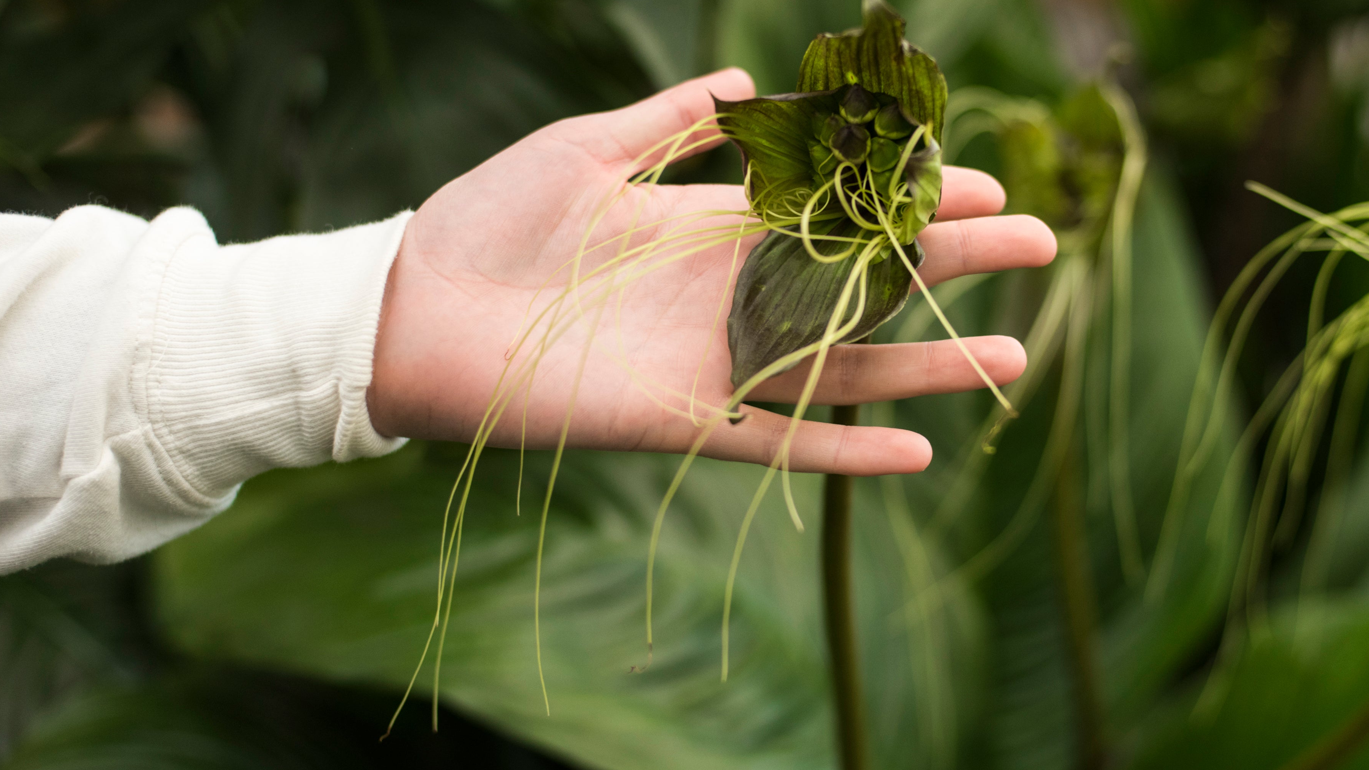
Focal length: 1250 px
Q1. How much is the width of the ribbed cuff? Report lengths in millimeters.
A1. 81

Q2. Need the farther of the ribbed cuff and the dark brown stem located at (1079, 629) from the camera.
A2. dark brown stem

